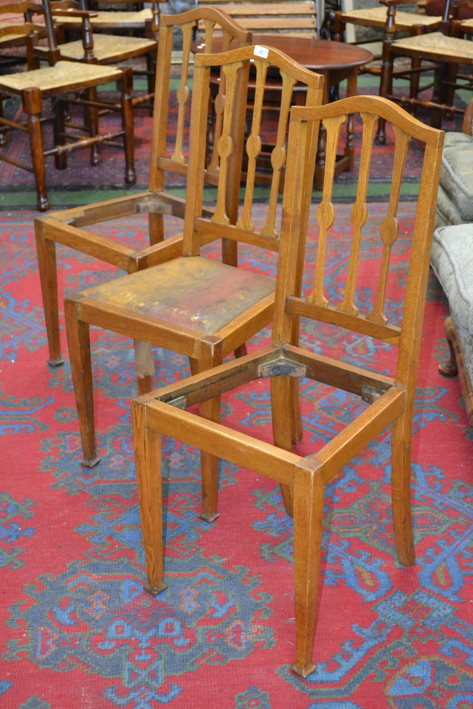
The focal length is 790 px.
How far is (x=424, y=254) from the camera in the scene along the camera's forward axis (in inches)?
62.2

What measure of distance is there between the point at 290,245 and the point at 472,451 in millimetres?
925

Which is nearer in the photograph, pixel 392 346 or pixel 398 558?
pixel 398 558

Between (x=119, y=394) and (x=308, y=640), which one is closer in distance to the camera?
(x=308, y=640)

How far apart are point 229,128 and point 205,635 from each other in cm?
125

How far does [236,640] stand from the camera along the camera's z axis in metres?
1.68

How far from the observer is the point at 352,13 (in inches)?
198

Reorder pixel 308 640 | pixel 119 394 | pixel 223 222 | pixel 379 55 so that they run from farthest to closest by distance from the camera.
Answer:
pixel 379 55, pixel 119 394, pixel 223 222, pixel 308 640

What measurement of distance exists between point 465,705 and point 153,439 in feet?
2.66

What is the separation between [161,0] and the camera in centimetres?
458

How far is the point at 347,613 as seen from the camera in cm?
175

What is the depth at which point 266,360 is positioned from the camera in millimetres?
1831

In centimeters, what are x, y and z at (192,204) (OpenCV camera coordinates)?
(-12, -42, 220)

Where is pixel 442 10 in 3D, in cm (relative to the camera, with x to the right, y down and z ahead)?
(155, -260, 595)

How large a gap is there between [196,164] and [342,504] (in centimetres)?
100

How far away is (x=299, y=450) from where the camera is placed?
7.50 ft

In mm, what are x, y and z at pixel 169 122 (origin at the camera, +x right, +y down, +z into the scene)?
(-453, -1574, 5340)

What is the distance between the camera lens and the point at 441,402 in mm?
2508

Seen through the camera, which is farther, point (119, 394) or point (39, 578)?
point (119, 394)

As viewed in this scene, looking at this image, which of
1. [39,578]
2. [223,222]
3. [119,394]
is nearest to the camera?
[39,578]

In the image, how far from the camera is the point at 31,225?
12.4 ft

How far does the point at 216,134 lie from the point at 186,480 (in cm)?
102

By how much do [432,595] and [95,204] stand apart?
1.55 metres
